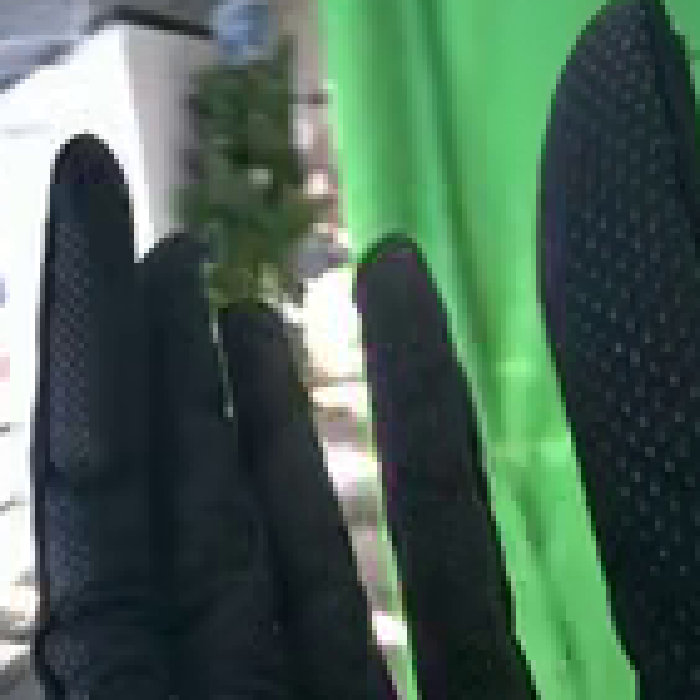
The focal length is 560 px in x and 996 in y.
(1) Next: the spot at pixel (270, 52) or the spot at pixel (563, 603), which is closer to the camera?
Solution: The spot at pixel (563, 603)
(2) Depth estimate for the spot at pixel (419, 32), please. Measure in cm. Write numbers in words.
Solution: One hundred twenty-seven centimetres
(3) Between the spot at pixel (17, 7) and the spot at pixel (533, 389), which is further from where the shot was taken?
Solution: The spot at pixel (17, 7)
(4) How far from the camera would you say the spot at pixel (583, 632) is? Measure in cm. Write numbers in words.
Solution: One hundred twenty-five centimetres
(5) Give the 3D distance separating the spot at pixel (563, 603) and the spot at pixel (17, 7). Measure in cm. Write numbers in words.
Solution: Two hundred thirty-three centimetres
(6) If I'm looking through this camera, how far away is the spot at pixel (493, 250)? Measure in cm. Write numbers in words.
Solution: One hundred twenty-four centimetres
